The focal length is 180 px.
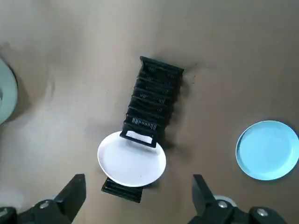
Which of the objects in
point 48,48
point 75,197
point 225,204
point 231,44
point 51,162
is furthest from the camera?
point 51,162

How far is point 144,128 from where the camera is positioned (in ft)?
1.722

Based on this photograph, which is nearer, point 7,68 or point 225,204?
point 225,204

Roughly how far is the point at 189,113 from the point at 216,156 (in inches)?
6.25

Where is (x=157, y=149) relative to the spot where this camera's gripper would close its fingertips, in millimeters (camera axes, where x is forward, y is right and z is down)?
(373, 31, 52)

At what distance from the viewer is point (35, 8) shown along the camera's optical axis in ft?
1.789

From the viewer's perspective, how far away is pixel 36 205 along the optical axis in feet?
0.315

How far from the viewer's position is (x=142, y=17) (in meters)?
0.528

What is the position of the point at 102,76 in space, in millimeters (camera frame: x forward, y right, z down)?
(557, -148, -111)

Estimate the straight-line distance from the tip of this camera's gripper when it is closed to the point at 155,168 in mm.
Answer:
341

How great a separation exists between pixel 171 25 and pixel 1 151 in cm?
69.2

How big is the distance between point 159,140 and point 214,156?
178 millimetres

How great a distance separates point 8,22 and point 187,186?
763mm

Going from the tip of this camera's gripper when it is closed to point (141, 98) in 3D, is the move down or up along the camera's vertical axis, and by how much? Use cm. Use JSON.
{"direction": "up", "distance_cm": 9.5}

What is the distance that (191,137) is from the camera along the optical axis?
0.562 meters

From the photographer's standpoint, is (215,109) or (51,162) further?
(51,162)

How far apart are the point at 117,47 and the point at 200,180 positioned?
500 mm

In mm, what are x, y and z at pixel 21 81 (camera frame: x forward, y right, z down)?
(576, -412, -102)

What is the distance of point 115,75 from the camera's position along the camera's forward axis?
55.4 centimetres

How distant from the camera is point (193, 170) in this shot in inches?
22.62

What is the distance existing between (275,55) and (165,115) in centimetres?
36.1

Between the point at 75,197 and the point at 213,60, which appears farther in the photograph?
the point at 213,60

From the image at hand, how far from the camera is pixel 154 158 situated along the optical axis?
514 mm

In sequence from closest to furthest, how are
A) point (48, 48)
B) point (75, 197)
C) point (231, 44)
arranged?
point (75, 197)
point (231, 44)
point (48, 48)

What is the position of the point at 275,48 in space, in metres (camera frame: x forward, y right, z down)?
(0.514, 0.361, -0.185)

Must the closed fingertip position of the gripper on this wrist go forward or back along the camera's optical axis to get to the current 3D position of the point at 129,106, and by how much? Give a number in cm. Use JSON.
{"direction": "forward", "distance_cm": 36.1}

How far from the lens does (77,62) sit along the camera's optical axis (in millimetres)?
557
